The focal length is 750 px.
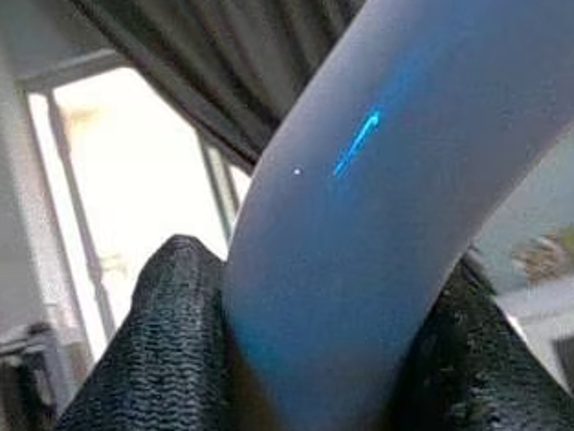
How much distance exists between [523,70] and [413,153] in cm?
1.2

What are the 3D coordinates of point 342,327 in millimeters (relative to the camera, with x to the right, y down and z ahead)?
(5, 10, 70)

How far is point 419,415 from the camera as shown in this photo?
0.225 feet

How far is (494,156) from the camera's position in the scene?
0.228 feet

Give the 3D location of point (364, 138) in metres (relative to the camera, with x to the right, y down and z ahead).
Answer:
(0.007, -0.007, 0.068)

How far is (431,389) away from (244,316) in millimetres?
18

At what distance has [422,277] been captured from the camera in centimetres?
7.1

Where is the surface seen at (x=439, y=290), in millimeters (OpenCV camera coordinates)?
(15, 7, 74)

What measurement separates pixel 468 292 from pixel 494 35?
26 millimetres

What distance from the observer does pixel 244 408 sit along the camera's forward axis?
0.073 meters

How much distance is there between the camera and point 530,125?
7.0cm

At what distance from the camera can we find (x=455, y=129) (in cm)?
6.7

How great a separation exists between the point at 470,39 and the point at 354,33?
0.012m

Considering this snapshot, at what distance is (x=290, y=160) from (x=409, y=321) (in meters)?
0.019

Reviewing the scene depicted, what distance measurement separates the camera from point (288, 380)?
7.1 cm

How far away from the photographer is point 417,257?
0.070 m

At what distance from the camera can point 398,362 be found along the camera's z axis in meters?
0.072
